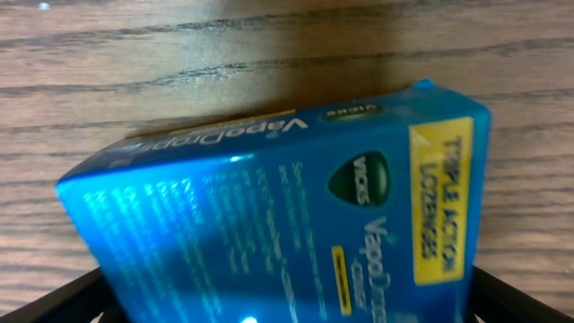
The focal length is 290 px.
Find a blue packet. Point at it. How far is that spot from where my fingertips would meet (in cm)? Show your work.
Where the fingertips would meet: at (283, 267), depth: about 9.5 cm
Blue packet: at (290, 216), depth: about 5.6 cm
Ahead = object depth - fingertip depth = 5.6 - 9.5 = -3.9 cm
Right of the fingertips: about 0.1 cm
Down from the fingertips: about -2.4 cm
Straight-line distance = sqrt(ahead^2 + right^2 + down^2) = sqrt((-3.9)^2 + 0.1^2 + (-2.4)^2) = 4.6 cm
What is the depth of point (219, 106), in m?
0.077
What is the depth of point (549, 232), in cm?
9.3
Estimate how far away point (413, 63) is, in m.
0.072
